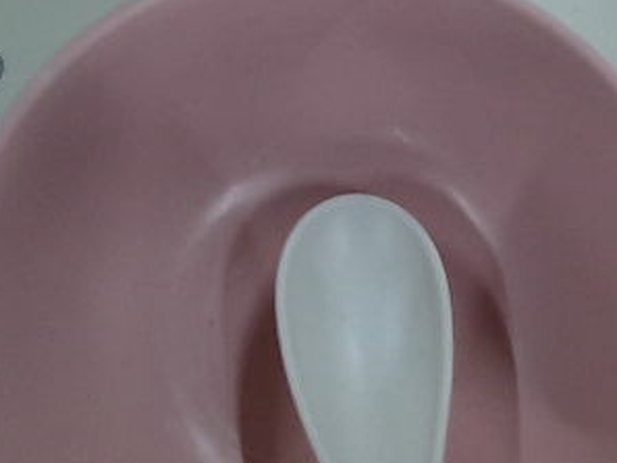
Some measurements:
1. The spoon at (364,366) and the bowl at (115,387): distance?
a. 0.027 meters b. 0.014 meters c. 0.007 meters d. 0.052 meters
d
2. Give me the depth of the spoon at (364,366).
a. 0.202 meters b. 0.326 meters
a
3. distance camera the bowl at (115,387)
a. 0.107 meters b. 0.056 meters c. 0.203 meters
c
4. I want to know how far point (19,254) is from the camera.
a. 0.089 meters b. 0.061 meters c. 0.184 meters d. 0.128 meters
c
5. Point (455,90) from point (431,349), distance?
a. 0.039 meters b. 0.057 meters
b
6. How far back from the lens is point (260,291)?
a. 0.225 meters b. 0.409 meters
a
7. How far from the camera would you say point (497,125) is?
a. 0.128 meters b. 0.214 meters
b
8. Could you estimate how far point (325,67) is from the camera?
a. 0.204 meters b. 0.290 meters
a
